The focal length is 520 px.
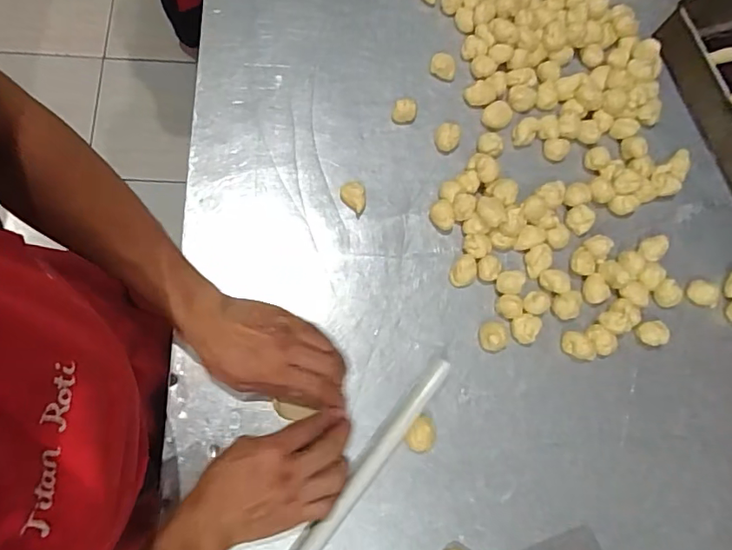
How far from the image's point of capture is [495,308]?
607 millimetres

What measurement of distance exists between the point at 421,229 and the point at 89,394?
1.351ft

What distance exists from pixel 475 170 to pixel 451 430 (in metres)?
0.30

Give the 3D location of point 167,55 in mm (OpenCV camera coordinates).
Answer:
(-624, -688, 1565)

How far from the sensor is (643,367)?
2.019 feet

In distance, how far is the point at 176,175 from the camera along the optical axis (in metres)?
1.50

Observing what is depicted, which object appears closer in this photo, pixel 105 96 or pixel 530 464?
pixel 530 464

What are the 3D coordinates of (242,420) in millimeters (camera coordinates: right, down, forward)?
(-131, 155, 541)

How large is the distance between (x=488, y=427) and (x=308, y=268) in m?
0.26

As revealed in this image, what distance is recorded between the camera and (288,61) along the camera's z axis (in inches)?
25.47

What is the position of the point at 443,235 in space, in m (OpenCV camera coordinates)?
(0.090, -0.047, 0.624)

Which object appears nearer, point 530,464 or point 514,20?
point 530,464

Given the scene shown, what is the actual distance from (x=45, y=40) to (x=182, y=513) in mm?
2016

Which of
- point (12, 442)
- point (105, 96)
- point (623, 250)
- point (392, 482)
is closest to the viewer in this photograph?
point (12, 442)

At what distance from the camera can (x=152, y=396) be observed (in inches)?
21.16

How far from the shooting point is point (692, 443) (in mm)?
602

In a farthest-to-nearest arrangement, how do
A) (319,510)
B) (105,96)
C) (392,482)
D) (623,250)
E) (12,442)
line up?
(105,96) > (623,250) > (392,482) > (319,510) > (12,442)

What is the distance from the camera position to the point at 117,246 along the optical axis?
42.7 centimetres

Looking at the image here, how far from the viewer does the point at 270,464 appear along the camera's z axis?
46.6 cm

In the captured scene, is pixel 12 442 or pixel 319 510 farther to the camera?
pixel 319 510

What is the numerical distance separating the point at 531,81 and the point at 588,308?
290mm

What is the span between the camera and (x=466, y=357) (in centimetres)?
59.2

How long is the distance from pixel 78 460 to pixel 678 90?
2.546ft
